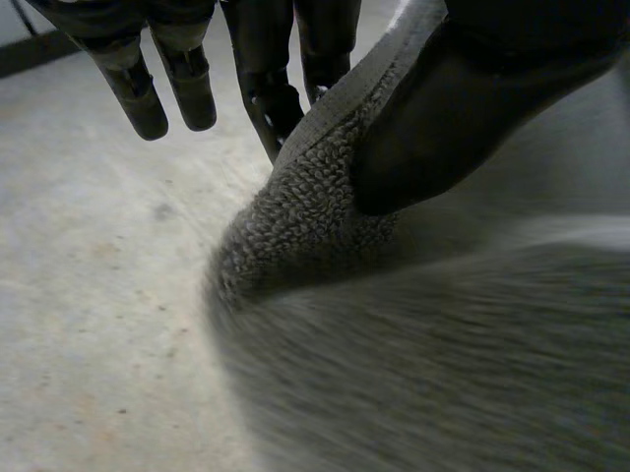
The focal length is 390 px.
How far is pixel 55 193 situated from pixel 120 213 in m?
0.171

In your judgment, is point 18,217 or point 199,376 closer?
point 199,376

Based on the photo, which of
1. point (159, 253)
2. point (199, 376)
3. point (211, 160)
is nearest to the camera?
point (199, 376)

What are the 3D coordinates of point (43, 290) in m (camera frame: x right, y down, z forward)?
(-0.483, 0.091, 0.679)

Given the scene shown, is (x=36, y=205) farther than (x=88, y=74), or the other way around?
(x=88, y=74)

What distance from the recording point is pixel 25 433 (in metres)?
0.529

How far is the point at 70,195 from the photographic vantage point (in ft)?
2.701

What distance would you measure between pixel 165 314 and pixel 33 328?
0.217 meters

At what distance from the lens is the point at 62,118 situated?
0.983 meters

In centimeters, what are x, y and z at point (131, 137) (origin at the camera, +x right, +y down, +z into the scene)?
(-45.0, -25.0, 93.7)

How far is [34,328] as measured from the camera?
63.3 centimetres

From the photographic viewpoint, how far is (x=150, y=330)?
24.57 inches

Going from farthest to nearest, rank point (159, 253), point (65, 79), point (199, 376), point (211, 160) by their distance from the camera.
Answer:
point (65, 79), point (211, 160), point (159, 253), point (199, 376)

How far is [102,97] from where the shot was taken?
1038mm

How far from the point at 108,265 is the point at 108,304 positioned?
85 mm

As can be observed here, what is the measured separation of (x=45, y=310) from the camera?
0.654 m

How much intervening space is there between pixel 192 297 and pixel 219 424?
0.219m

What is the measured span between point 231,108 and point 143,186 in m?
0.323

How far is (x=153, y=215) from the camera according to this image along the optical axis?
784 mm

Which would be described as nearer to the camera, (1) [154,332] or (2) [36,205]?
(1) [154,332]

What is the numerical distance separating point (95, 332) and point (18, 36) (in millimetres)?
946

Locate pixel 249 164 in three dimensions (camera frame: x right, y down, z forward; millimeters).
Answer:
(-150, -169, 874)

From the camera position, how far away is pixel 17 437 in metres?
0.526
